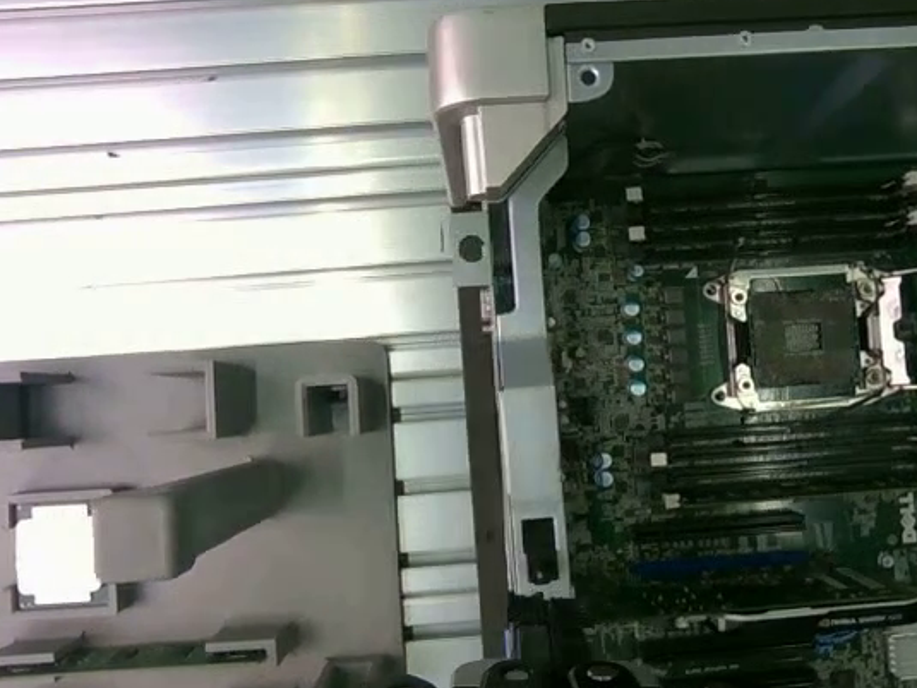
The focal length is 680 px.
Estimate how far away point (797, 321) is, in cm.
35.8
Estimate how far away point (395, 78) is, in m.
0.380
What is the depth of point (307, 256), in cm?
37.5
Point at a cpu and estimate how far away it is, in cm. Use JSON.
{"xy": [55, 553], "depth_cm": 34.5}
